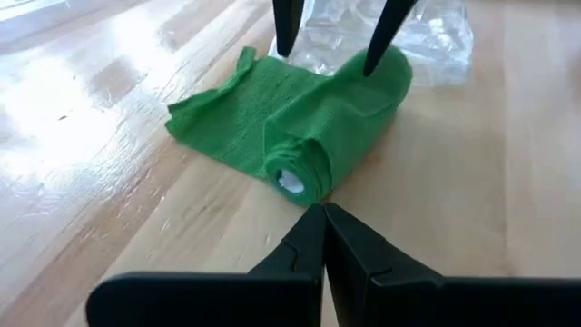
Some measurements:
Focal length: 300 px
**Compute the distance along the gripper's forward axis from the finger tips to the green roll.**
Close to 4.3 cm.

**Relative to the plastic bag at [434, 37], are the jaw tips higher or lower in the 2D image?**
In the 2D image, the jaw tips appear lower than the plastic bag at [434, 37].

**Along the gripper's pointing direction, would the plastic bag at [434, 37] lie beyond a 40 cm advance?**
No.

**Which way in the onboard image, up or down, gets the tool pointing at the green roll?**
The gripper should go up.

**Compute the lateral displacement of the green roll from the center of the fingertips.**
I'd say 1.2 cm to the left.

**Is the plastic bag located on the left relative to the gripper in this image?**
No.

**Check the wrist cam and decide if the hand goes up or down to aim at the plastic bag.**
Up, as the camera sees it.

